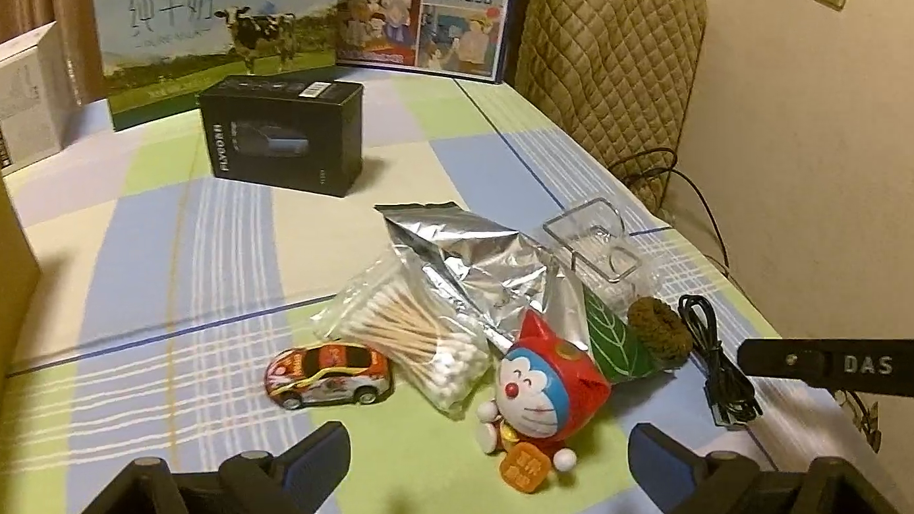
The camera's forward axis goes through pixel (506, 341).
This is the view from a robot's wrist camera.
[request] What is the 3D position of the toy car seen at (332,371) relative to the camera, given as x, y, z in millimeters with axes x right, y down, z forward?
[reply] (-75, 30, 224)
